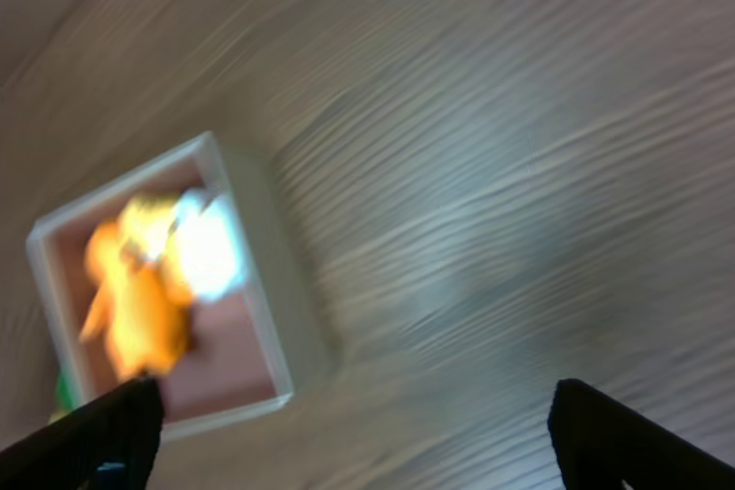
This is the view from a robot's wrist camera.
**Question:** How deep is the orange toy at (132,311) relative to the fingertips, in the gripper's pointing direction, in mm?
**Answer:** Roughly 243 mm.

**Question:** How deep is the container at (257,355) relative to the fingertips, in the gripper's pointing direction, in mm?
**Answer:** Roughly 251 mm.

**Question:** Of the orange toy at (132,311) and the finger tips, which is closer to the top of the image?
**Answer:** The orange toy at (132,311) is nearer the top of the image than the finger tips.

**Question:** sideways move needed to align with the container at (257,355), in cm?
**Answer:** Roughly 8.4 cm to the left.

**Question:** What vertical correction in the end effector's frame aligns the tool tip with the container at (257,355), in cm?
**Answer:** It's 18.9 cm down in the gripper's frame.

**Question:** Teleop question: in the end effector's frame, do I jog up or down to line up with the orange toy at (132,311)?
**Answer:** It's down.

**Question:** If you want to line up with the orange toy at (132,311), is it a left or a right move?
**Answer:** My answer: left.

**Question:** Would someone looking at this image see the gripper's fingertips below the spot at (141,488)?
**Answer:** No.

